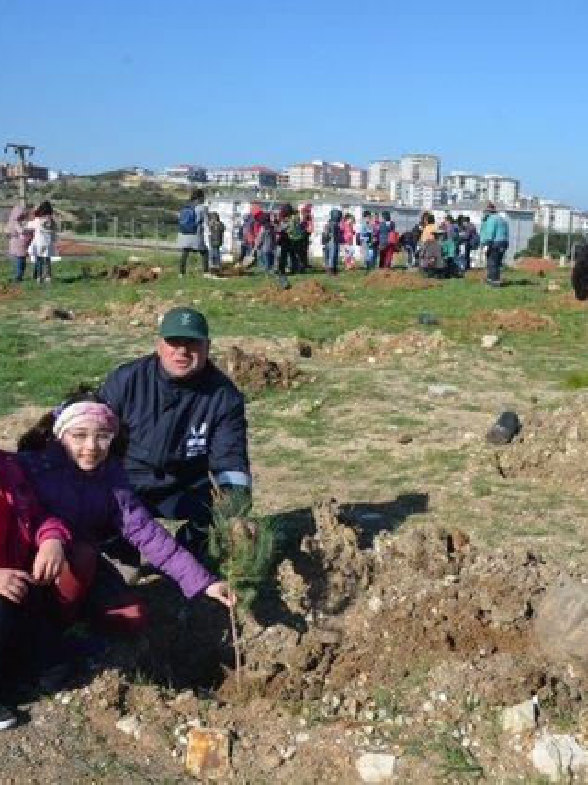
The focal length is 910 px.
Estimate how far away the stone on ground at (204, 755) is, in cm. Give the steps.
Opposite edges: (208, 727), (208, 779)
True span ≈ 18.8 cm
Apparent span = 779 − 727 = 52 px
Depth = focal length × true span / apparent span = 910 × 18.8 / 52 = 329.0 cm
